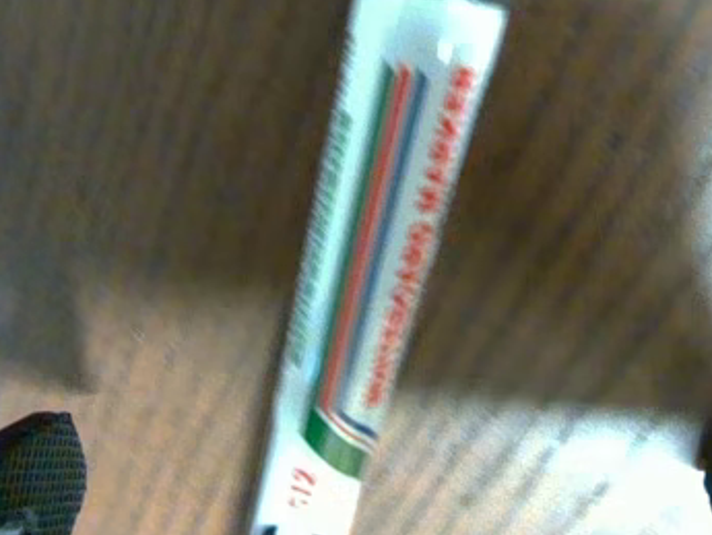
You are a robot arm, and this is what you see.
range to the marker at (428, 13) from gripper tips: 2.4in
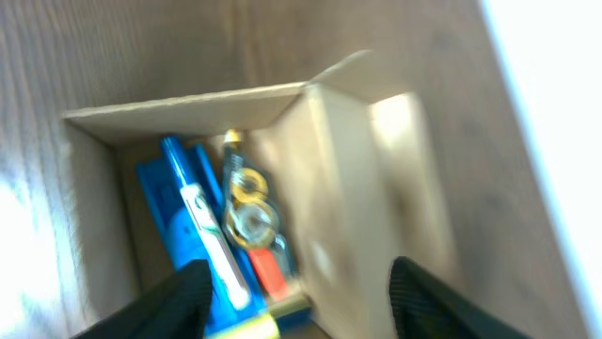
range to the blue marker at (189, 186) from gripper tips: 5.7in
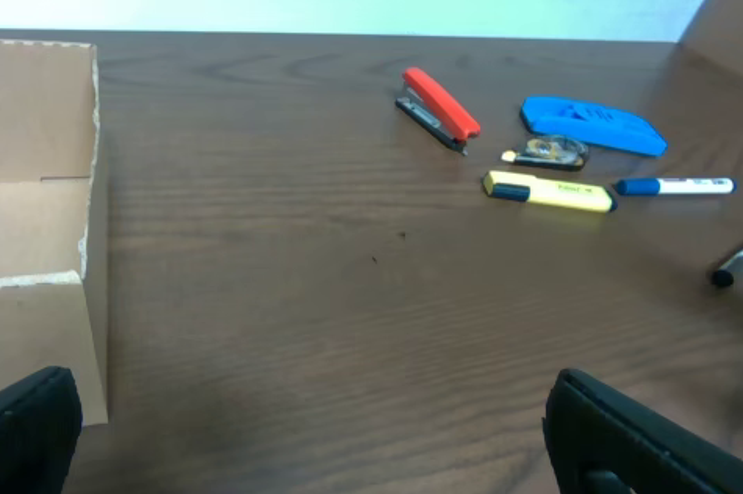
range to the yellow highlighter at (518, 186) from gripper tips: 14.8in
